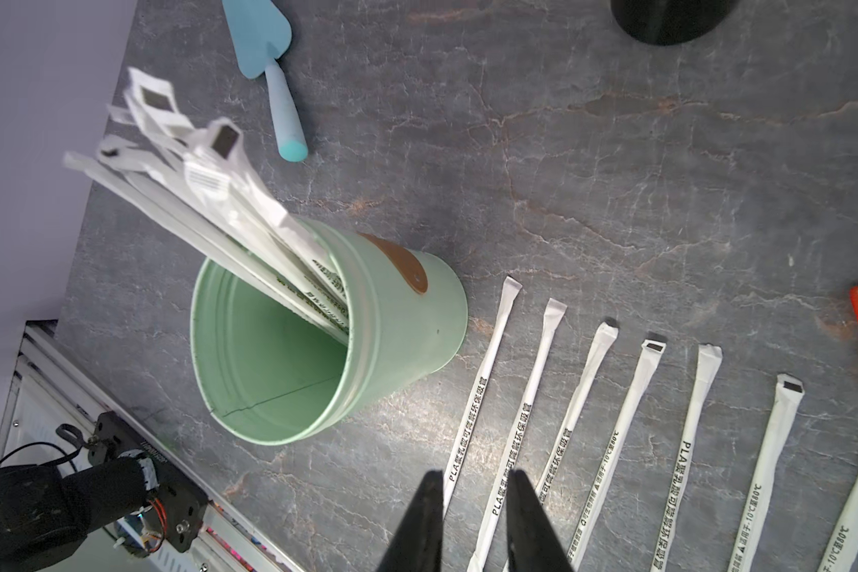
Which way and how far, horizontally and vertically, to line the fingers up with the pale blue handle at column 290, row 137? Reply in plain English.

I'd say 17.2 centimetres to the left and 7.0 centimetres up.

How far does the TCP still need to travel forward to reach the level of the pale blue handle at column 290, row 137? Reply in plain English.

Close to 28.7 centimetres.

